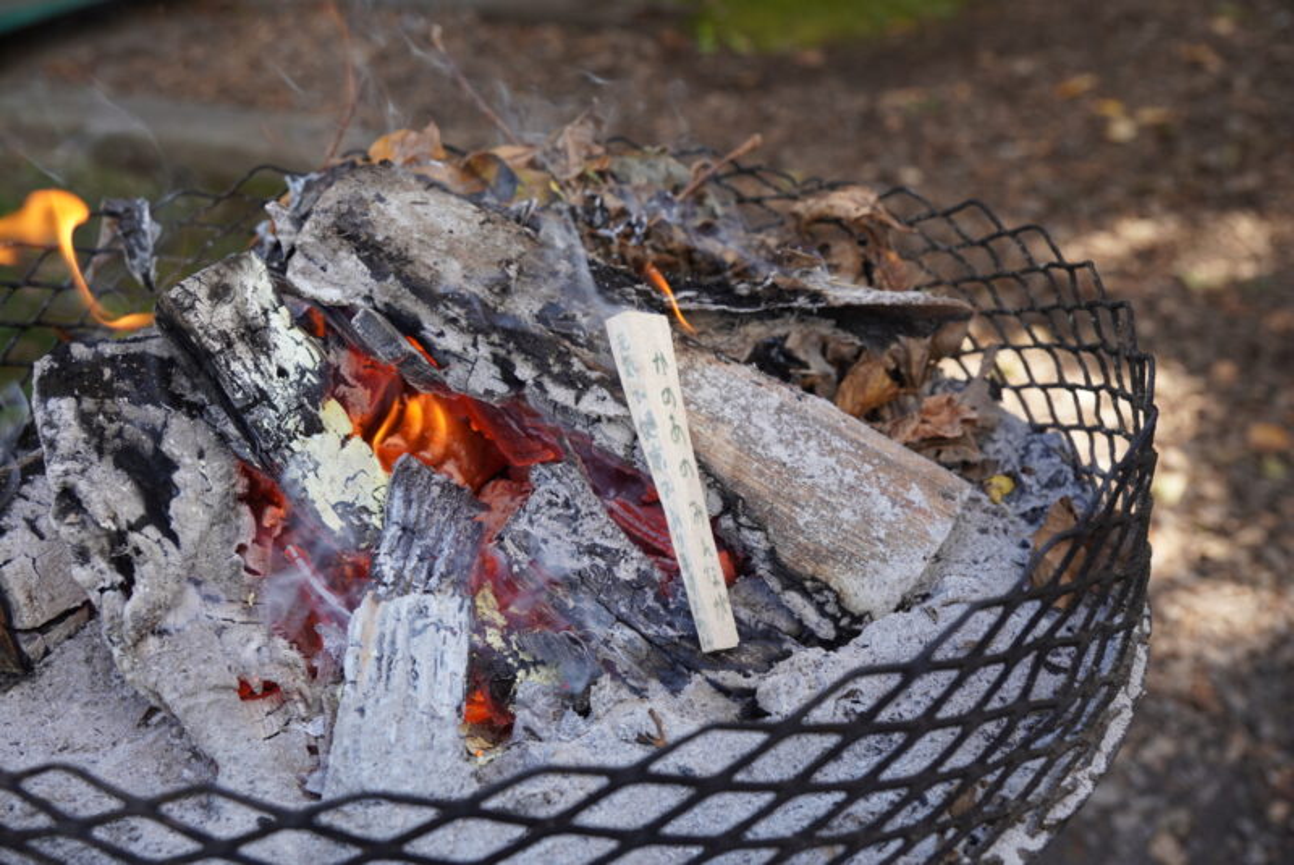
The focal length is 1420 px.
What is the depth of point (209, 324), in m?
0.667
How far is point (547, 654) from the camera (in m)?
0.671
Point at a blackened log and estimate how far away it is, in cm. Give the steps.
Position in the image: (169, 555)
Edge pixels: (81, 345), (272, 797)
Apparent size = sqrt((272 - 81)**2 + (797 - 345)**2) = 491 px
Actual size ~ 22.7 cm
Depth = focal length * actual size / apparent size = 1420 * 22.7 / 491 = 65.6 cm
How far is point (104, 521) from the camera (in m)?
0.643
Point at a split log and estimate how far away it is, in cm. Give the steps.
Position in the image: (579, 387)
Edge pixels: (317, 207), (929, 556)
Apparent size = sqrt((929 - 317)**2 + (556 - 207)**2) = 705 px
Actual size ~ 33.9 cm
Depth = focal length * actual size / apparent size = 1420 * 33.9 / 705 = 68.3 cm
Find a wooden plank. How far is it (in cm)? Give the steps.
Position in the image: (672, 464)
Edge pixels: (633, 312), (723, 649)
Apparent size = sqrt((723 - 633)**2 + (649 - 312)**2) = 349 px
Actual size ~ 16.1 cm
Depth = focal length * actual size / apparent size = 1420 * 16.1 / 349 = 65.5 cm
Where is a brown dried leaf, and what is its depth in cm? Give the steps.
Position in the image: (861, 225)
Edge pixels: (809, 196), (911, 283)
Apparent size = sqrt((911 - 809)**2 + (283 - 196)**2) = 134 px
Actual size ~ 7.7 cm
Depth = focal length * actual size / apparent size = 1420 * 7.7 / 134 = 81.6 cm
